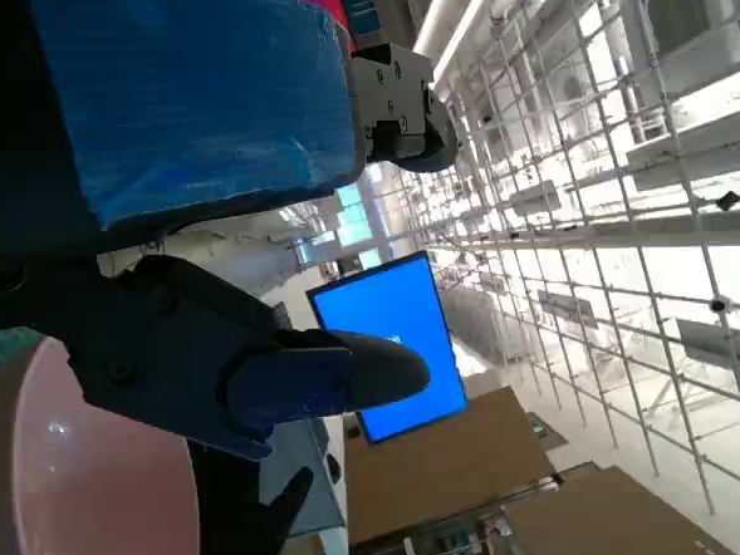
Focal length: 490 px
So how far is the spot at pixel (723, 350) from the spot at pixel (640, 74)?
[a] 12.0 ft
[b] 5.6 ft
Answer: b
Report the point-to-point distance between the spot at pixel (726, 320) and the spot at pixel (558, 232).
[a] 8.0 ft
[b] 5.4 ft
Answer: b
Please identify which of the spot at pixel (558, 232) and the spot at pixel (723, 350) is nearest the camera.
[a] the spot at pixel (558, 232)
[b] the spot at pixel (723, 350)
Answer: b
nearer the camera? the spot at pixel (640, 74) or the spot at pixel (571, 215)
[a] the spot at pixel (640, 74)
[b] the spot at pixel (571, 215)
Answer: a
